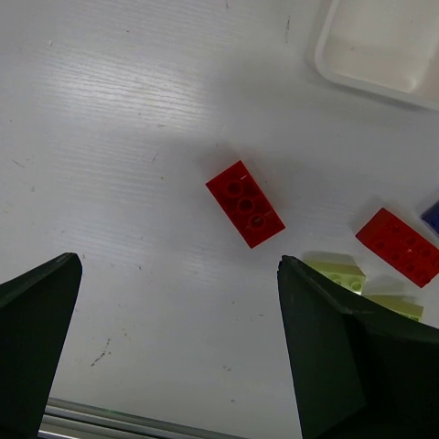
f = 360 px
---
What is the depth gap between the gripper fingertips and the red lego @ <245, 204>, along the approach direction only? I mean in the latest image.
102 millimeters
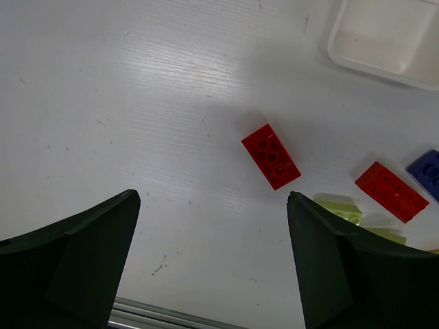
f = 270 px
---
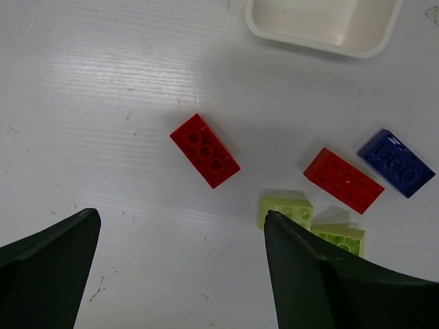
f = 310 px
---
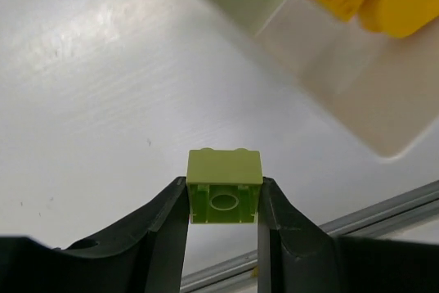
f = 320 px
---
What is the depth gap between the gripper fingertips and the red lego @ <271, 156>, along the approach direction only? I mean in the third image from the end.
98 millimeters
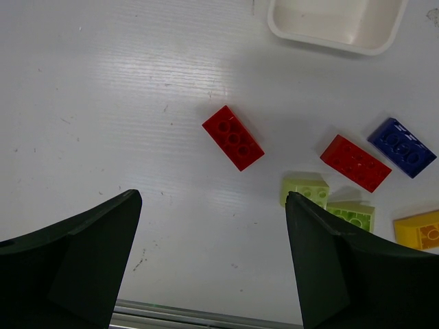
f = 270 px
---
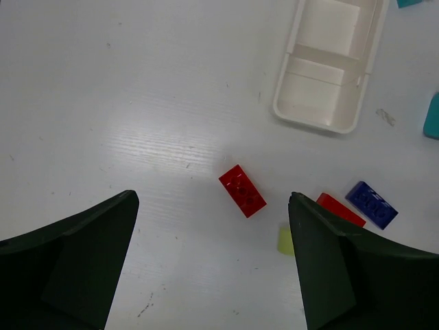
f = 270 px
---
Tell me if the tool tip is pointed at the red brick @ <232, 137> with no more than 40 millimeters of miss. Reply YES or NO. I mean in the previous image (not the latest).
NO
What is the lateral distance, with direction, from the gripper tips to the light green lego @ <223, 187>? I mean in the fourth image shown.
right 3 millimeters
